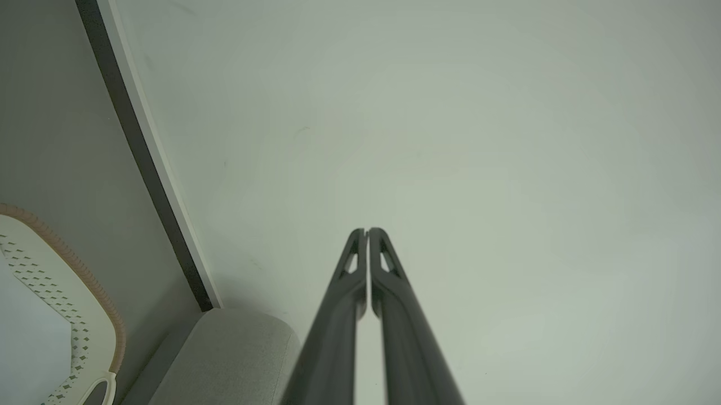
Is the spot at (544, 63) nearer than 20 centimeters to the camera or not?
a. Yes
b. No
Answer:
b. No
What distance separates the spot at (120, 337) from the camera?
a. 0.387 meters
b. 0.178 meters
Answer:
a. 0.387 meters
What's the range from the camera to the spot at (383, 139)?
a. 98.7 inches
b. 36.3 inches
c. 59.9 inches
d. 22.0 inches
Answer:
d. 22.0 inches
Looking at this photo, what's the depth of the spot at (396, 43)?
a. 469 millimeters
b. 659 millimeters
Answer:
a. 469 millimeters
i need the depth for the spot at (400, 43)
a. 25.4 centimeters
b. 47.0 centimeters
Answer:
b. 47.0 centimeters
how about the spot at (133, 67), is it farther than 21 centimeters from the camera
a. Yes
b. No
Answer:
a. Yes
